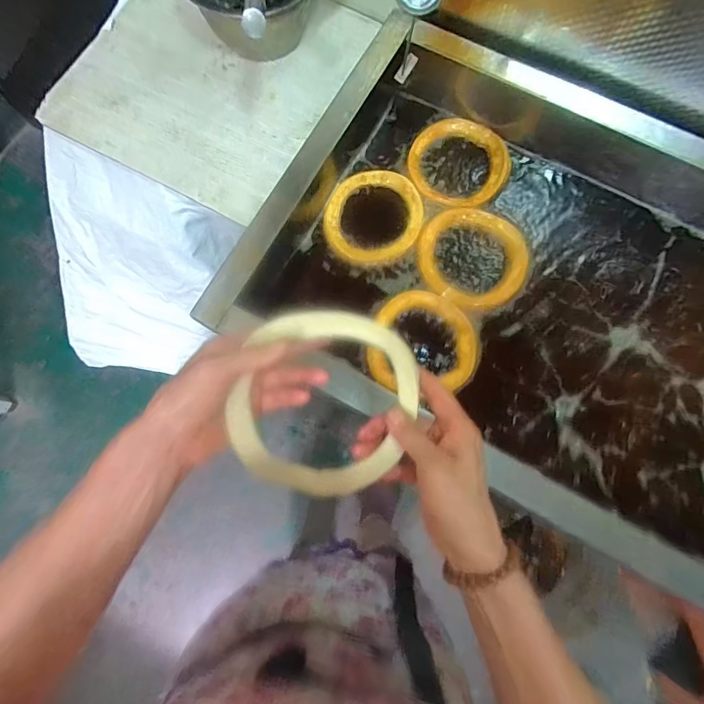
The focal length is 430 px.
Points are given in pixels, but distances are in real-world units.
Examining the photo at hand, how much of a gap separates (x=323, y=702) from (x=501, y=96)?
810mm

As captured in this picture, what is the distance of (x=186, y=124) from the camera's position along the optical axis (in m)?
0.691

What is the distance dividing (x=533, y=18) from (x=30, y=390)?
1.556m

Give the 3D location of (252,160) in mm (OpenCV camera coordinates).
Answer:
(-154, -295, 670)

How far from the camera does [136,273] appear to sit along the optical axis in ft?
2.631

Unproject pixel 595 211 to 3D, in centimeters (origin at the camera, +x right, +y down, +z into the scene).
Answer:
(39.2, -22.6, 69.9)

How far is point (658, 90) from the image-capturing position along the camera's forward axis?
642 millimetres

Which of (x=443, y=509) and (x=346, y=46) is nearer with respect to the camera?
(x=443, y=509)

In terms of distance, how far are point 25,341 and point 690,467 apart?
5.464 ft

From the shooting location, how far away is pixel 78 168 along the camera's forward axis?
711 millimetres

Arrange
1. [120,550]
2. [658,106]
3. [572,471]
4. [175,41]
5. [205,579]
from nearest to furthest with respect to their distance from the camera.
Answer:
[120,550]
[572,471]
[658,106]
[175,41]
[205,579]

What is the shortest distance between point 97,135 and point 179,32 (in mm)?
247

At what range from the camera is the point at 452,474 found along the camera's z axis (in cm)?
30.5

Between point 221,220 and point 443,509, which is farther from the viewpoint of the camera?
point 221,220

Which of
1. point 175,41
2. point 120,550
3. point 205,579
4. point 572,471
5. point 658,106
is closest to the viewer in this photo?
point 120,550

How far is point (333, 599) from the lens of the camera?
1.878 ft

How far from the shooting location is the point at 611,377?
2.060 feet

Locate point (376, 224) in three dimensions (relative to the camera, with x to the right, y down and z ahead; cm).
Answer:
(4.0, -21.1, 71.9)

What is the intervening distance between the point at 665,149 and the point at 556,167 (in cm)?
15.4

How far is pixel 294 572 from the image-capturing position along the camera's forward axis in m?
0.687

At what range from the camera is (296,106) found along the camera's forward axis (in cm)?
68.8

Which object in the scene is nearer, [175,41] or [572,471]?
[572,471]

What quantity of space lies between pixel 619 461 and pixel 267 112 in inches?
29.36
